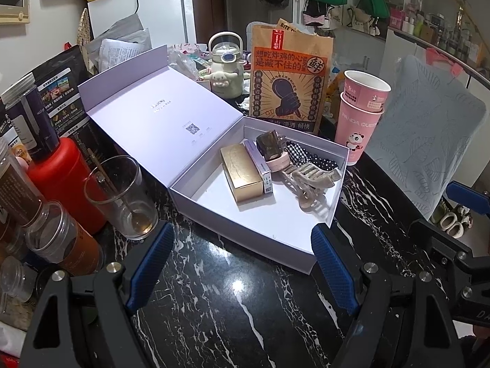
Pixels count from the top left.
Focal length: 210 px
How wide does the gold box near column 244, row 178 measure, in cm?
4.9 centimetres or so.
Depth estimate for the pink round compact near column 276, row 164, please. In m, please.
The camera is 0.348 metres from the pink round compact near column 276, row 164.
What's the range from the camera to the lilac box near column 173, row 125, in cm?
Close to 34.8 centimetres.
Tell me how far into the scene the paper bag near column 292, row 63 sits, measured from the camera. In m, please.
Its depth is about 0.345 metres.
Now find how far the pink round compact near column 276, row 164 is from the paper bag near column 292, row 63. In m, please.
0.188 metres
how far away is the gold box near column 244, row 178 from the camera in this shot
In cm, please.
About 32.2 centimetres from the camera.
